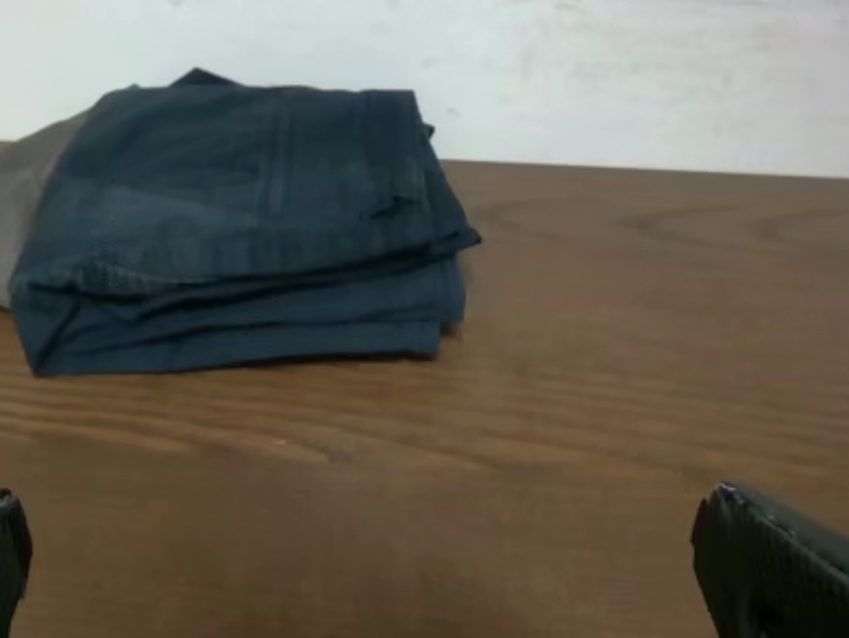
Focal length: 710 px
[INFO] the folded navy garment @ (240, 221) left/right of gripper: left
[INFO] remaining stroke from fingertips to the folded navy garment: 302 mm
